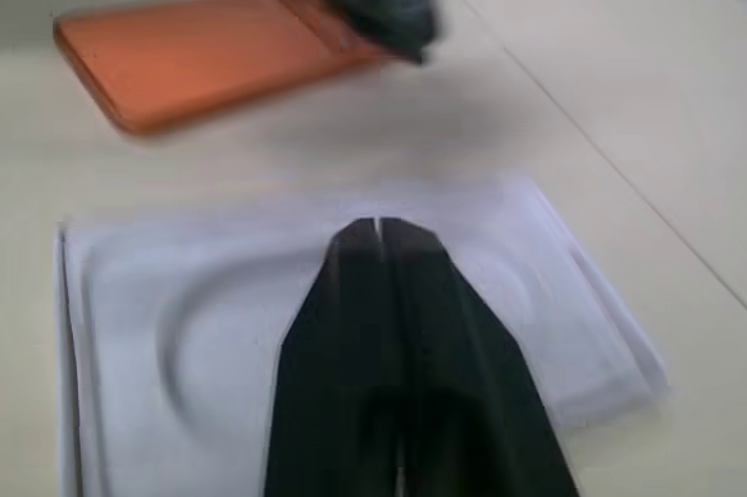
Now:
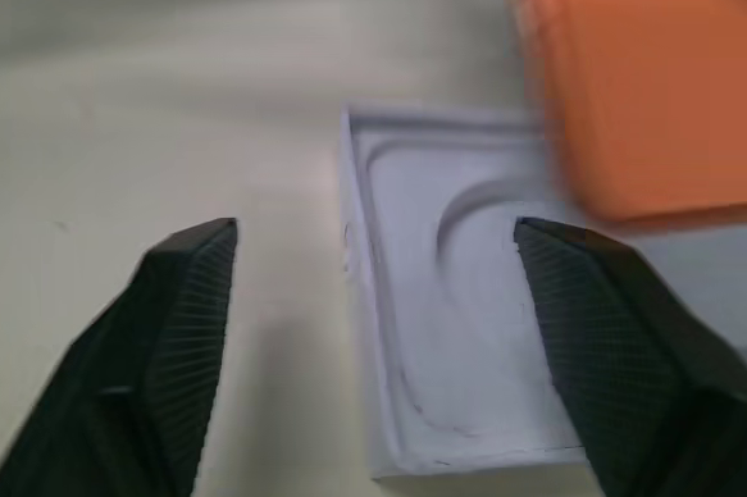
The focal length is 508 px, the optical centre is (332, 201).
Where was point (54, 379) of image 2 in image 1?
on the gripper
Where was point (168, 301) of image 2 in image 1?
on the gripper
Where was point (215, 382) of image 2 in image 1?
on the gripper
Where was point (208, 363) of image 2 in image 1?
on the gripper
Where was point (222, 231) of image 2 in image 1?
on the gripper
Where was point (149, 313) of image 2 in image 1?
on the gripper
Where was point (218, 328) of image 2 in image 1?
on the gripper
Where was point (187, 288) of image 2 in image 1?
on the gripper
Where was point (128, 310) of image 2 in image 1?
on the gripper
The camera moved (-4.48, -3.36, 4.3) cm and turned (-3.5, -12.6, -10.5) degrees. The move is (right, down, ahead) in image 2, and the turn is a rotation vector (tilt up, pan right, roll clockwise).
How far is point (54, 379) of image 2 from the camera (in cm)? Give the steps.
Match in image 1: it moves with the camera, so can't triangulate
Depth ≈ 6.0 cm
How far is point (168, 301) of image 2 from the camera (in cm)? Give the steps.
Match in image 1: it moves with the camera, so can't triangulate
Depth ≈ 6.7 cm
